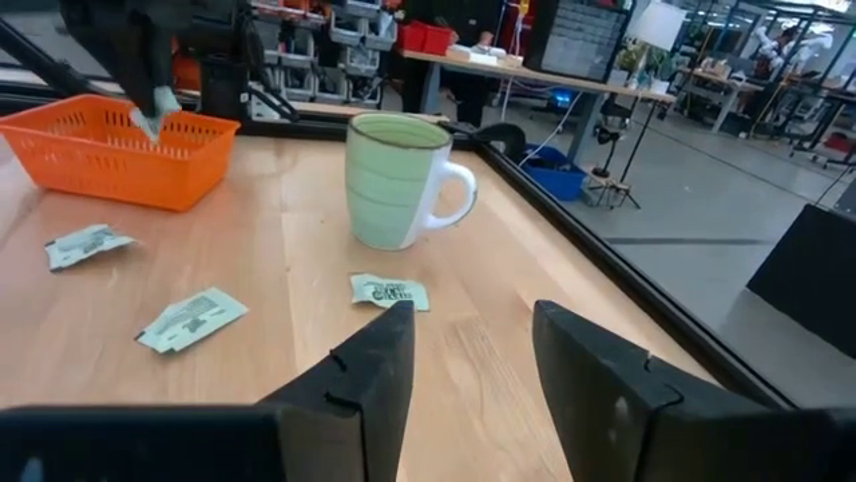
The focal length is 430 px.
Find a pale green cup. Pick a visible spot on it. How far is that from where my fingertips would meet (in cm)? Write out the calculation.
Where the fingertips would meet: pixel (472, 317), depth ≈ 10.9 cm
Pale green cup: pixel (399, 168), depth ≈ 33.6 cm
Forward = object depth - fingertip depth = 33.6 - 10.9 = 22.7 cm
Right of the fingertips ≈ -3.4 cm
Down from the fingertips ≈ -7.7 cm
Straight-line distance = √(forward² + right² + down²) = √(22.7² + (-3.4)² + (-7.7)²) = 24.2 cm
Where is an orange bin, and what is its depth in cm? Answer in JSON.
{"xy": [84, 151], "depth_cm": 34.5}
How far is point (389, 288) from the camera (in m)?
0.341
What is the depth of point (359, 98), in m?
2.177
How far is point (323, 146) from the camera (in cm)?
58.2
